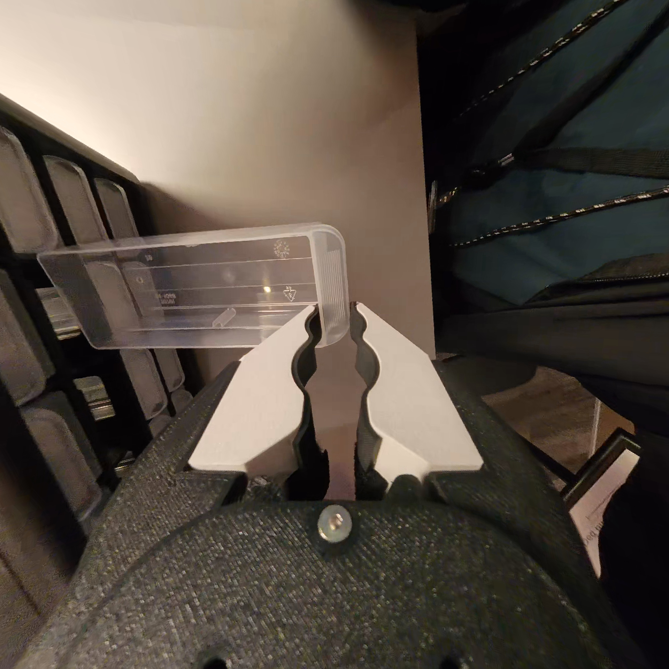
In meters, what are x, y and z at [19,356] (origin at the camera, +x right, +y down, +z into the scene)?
(-0.122, 0.008, 0.108)

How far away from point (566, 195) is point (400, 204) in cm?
14.6

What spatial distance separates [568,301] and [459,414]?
0.915ft

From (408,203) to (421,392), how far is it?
11.29 inches

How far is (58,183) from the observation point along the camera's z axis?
16.1cm

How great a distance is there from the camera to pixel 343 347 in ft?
1.115

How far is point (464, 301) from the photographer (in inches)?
15.43

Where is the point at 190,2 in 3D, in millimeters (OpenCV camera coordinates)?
(-120, -276, 234)

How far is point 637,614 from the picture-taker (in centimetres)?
24.1

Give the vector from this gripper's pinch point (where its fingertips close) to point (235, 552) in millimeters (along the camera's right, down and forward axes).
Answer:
(-17, 52, -105)

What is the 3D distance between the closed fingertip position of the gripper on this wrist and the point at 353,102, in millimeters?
246

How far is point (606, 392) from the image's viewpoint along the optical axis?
0.283m

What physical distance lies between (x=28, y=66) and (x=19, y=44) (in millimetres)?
14

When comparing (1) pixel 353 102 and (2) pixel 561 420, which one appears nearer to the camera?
(1) pixel 353 102

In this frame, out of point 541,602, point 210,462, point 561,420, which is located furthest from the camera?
point 561,420

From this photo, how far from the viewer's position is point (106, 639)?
39 millimetres

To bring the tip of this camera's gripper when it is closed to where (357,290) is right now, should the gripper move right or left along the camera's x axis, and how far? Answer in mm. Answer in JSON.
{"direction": "right", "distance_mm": 27}

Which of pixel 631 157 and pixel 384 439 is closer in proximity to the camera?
pixel 384 439

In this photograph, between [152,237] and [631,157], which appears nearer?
[152,237]

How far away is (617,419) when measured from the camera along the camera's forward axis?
62.17 inches

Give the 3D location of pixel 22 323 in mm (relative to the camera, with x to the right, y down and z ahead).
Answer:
(-140, -5, 126)

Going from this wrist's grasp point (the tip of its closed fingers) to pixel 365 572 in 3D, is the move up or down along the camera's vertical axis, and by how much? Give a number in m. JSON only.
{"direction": "down", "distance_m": 0.054}

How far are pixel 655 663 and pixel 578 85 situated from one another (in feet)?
1.491

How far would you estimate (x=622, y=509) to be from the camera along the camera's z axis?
283mm

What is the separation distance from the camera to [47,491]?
0.109 meters

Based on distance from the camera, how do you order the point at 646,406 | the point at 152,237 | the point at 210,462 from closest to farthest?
1. the point at 210,462
2. the point at 152,237
3. the point at 646,406

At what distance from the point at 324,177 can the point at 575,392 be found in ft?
6.650
